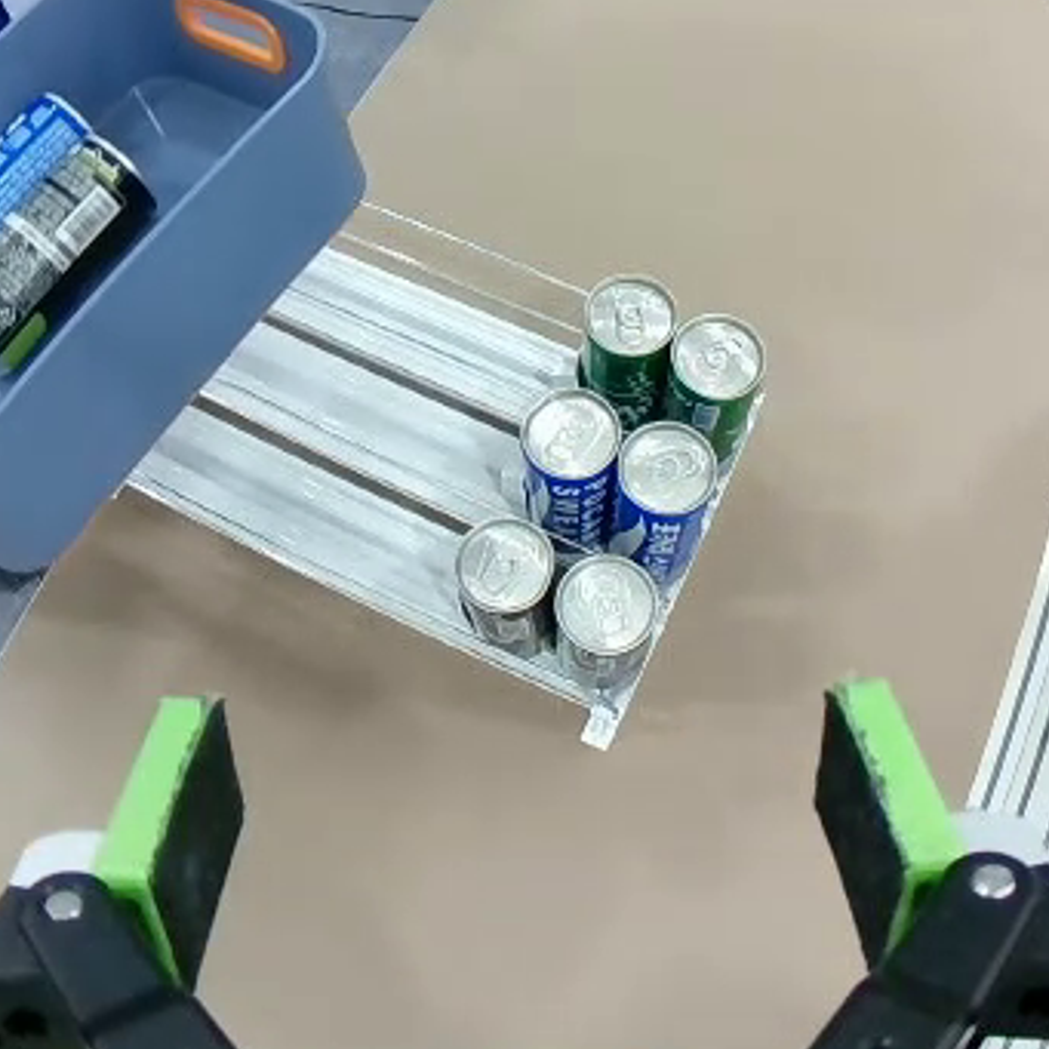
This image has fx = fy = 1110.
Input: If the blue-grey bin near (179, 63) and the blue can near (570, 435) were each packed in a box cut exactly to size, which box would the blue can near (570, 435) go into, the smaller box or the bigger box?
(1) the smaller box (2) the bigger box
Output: (1)
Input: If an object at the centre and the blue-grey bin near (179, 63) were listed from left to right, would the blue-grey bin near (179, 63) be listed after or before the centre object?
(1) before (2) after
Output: (1)
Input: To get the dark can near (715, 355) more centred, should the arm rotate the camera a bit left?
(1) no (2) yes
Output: (1)
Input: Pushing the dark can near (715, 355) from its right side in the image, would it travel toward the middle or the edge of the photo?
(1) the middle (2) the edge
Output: (1)
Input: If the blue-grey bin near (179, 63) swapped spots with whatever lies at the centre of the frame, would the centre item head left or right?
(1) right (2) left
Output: (2)
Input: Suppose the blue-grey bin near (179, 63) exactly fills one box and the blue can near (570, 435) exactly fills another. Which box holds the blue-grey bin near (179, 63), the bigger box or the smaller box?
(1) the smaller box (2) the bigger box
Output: (2)
